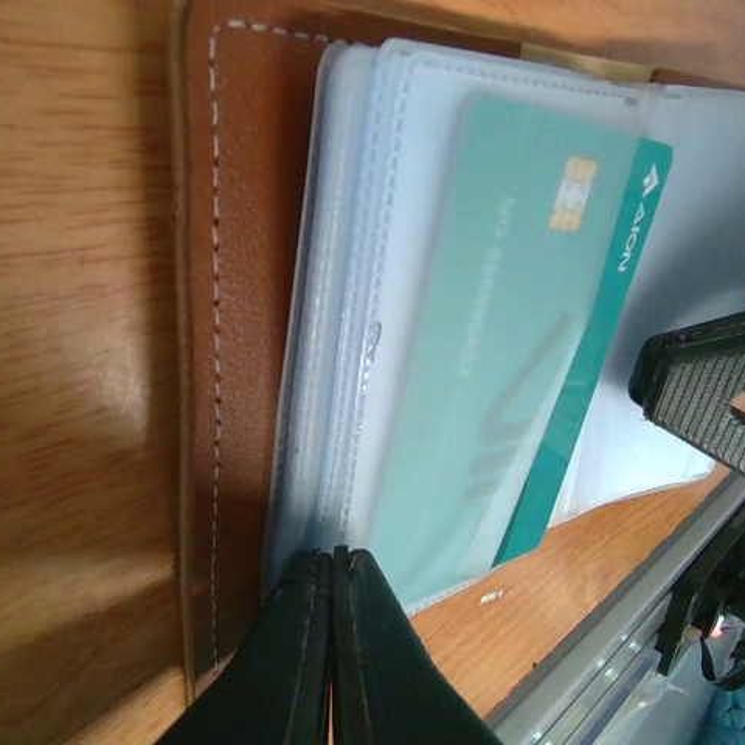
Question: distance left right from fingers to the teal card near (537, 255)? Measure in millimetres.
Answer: 31 right

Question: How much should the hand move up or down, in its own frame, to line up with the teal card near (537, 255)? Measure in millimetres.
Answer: 47 up

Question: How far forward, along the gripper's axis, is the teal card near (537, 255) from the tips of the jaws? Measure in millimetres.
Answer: 21

